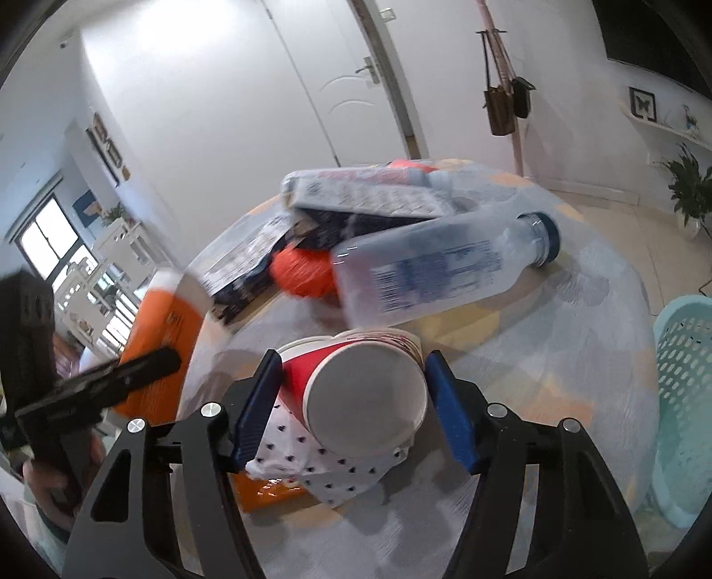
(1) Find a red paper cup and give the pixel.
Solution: (365, 396)
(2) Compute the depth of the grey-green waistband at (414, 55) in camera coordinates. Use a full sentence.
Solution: The camera can't see the grey-green waistband from here.
